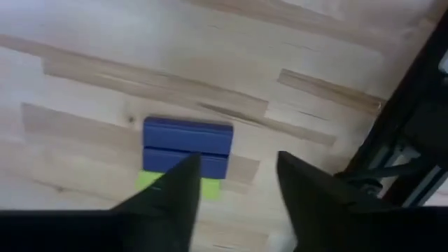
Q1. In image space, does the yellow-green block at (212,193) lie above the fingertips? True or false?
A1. False.

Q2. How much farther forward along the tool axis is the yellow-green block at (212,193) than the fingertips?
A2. I'd say 3.3 inches.

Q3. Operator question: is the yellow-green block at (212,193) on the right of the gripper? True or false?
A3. False.

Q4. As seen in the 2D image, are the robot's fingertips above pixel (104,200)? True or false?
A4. True.

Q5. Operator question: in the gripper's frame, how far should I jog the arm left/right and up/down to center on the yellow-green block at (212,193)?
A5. Shift 0.8 inches left and 3.2 inches down.

